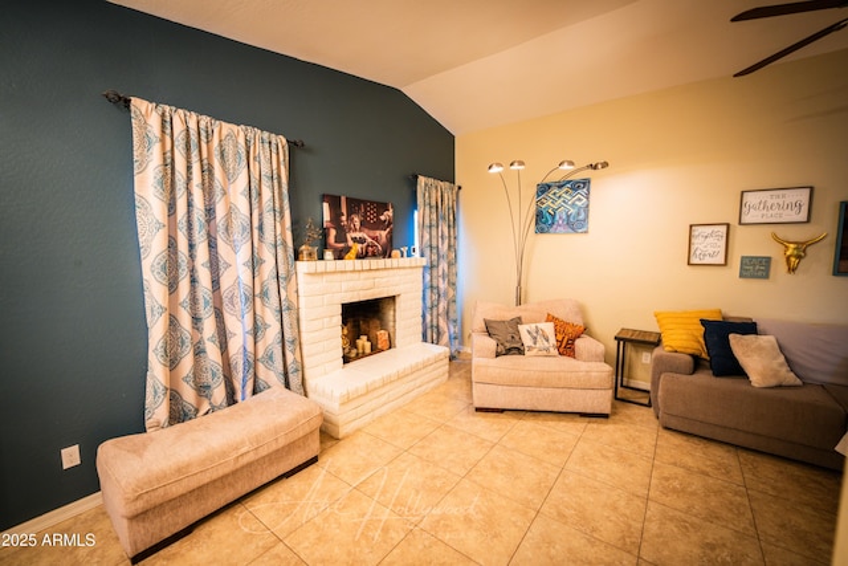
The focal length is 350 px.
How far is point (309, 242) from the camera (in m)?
2.878
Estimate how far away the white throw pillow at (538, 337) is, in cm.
315.7
